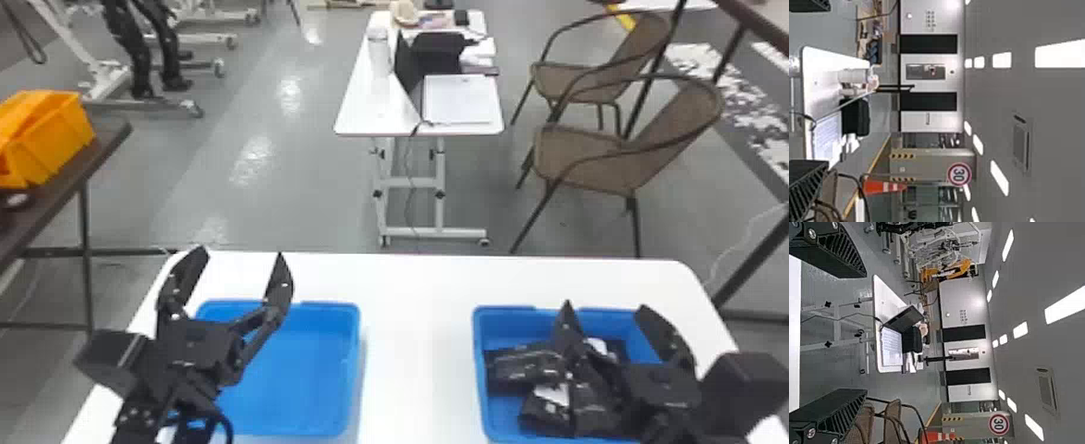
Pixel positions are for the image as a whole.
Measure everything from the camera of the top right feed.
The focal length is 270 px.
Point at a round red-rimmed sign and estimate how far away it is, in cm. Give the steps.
Location: (958, 175)
Edges: (947, 174), (971, 174)
Apparent size = 971 - 947 = 24 px
Actual size ≈ 46.0 cm
Depth = focal length · actual size / apparent size = 270 · 46.0 / 24 = 517.5 cm
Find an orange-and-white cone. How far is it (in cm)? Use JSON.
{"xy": [880, 187], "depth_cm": 473.0}
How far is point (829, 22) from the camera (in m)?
3.34
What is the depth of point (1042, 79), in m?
3.46
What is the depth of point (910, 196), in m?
9.56
